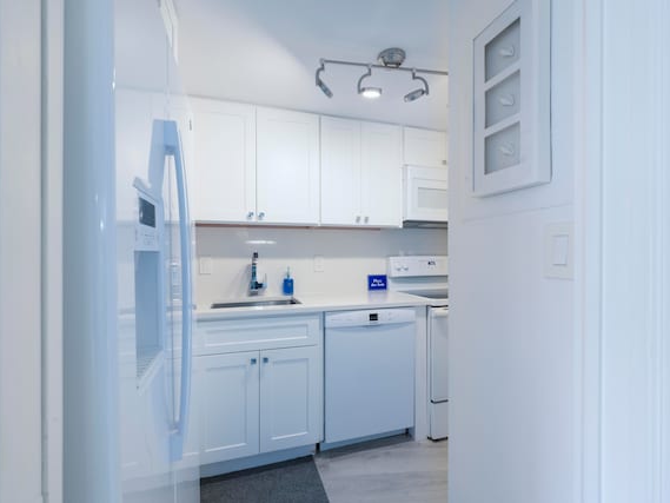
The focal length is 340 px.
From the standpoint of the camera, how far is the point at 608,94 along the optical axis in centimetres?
57

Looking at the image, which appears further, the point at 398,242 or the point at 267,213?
the point at 398,242

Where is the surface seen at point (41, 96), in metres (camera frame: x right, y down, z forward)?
(-0.27, -0.15, 0.32)

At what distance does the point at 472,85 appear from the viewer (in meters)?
1.08

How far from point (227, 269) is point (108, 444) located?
2.06 meters

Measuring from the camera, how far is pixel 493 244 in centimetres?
102

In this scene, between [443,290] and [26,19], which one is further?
[443,290]

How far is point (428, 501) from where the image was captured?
1.72 metres

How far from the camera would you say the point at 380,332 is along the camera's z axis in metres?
2.18

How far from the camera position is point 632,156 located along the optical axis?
54 centimetres

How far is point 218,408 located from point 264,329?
18.5 inches

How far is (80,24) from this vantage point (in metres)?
0.40

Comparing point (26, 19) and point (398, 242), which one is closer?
point (26, 19)

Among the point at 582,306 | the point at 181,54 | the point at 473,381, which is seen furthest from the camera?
the point at 181,54

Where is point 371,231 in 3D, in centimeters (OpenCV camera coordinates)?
(30, -16, 280)

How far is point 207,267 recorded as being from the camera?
2352 millimetres

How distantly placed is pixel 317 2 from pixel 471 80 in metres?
0.73

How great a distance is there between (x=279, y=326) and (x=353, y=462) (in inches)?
36.6

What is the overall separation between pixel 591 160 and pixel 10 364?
81cm

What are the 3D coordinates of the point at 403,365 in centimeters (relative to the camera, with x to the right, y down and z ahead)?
(44, 75, 222)

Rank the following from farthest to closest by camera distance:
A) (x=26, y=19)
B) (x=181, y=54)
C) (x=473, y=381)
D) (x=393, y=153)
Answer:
(x=393, y=153)
(x=181, y=54)
(x=473, y=381)
(x=26, y=19)

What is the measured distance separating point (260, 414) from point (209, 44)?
1.90m

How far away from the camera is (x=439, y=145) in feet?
8.86
